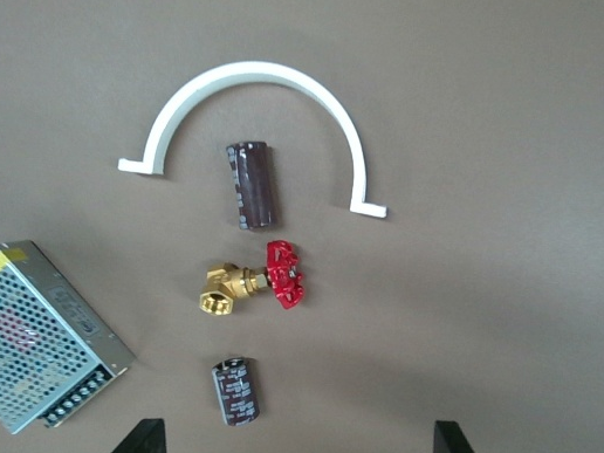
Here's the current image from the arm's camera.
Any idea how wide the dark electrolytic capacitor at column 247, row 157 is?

about 2.6 cm

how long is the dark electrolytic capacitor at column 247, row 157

about 6.2 cm

